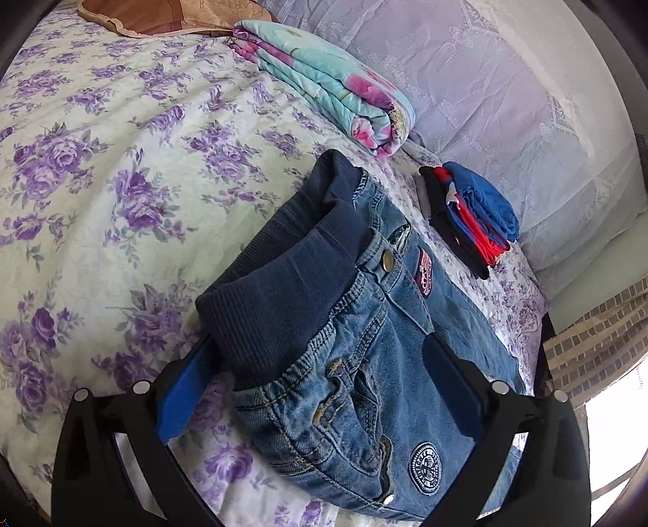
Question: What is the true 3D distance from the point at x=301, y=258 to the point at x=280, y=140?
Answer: 17.8 cm

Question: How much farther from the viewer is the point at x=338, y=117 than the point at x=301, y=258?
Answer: 25.9 cm

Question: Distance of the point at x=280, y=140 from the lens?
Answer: 24.4 cm

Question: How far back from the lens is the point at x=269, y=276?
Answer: 10.8 cm

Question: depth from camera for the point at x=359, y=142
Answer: 40.4 cm

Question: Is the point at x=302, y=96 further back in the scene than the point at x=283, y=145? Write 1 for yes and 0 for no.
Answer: 1

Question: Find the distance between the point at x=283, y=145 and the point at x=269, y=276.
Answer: 19.0 cm

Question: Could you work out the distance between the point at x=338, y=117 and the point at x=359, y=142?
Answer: 5.9 cm

